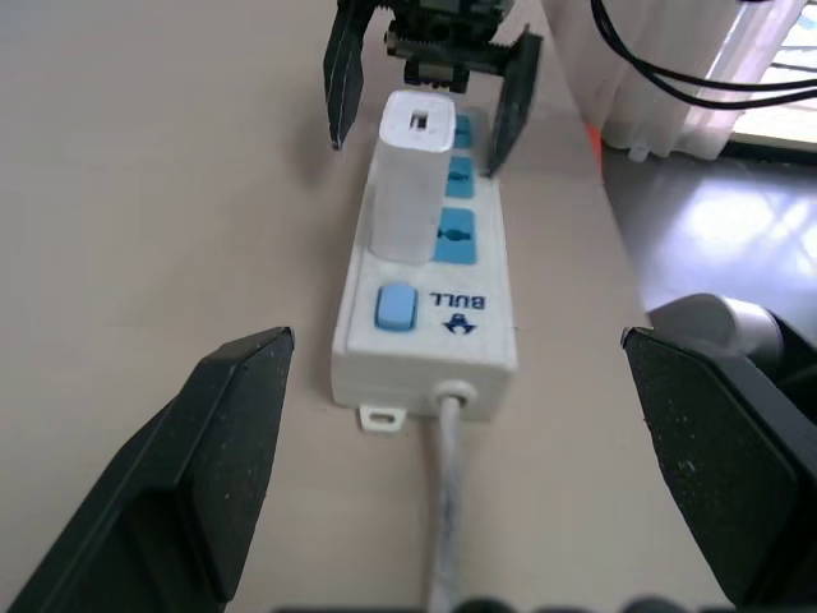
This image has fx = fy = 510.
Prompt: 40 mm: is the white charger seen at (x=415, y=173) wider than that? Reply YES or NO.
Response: NO

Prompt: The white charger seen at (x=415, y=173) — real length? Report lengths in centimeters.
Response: 5.5 cm

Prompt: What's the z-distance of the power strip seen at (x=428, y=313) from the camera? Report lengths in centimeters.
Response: 16.2 cm

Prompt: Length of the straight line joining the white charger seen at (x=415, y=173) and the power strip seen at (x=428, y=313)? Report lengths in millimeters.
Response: 44 mm

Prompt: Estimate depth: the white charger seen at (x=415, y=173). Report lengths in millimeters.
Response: 149 mm

